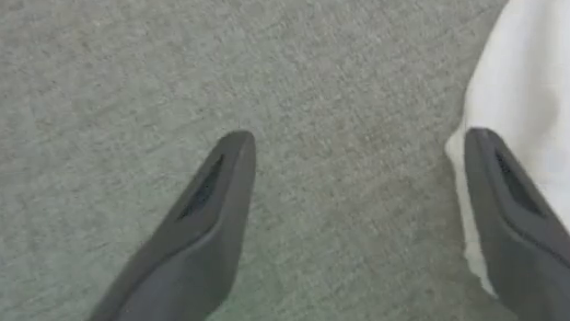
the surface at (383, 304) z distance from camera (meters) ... 0.10
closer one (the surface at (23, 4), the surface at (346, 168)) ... surface at (346, 168)
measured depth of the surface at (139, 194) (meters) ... 0.11
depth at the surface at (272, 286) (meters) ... 0.10
